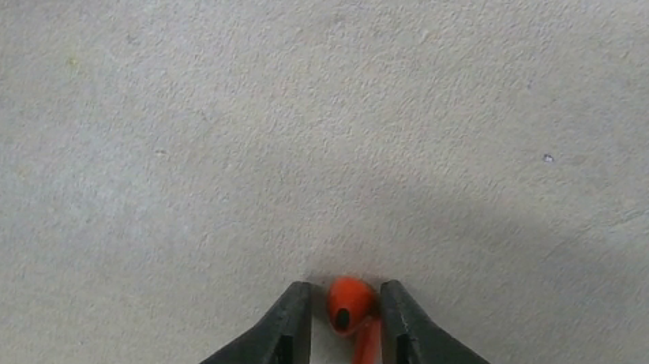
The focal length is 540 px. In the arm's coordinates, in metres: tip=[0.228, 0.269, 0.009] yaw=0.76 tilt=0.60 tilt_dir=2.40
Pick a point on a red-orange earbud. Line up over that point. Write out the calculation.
Red-orange earbud: at (355, 303)
Where the gripper would land: (345, 293)
Offset right in the image ≈ 0.003 m
Offset up in the image ≈ -0.001 m
Image right, in the arm's axes = (cos(yaw), sin(yaw)) = (cos(0.76), sin(0.76)) = (0.725, 0.689)
Image up, in the arm's axes = (-sin(yaw), cos(yaw)) = (-0.689, 0.725)
Move = offset right × image right + offset up × image up = 0.003 × (0.725, 0.689) + (-0.001) × (-0.689, 0.725) = (0.003, 0.001) m
Goal = tip + move = (0.228, 0.269) + (0.003, 0.001) = (0.231, 0.270) m
Distance to move = √(0.003² + 0.001²) = 0.003 m
Lined up before moving (within 0.02 m)? 0.003 < 0.02, so yes
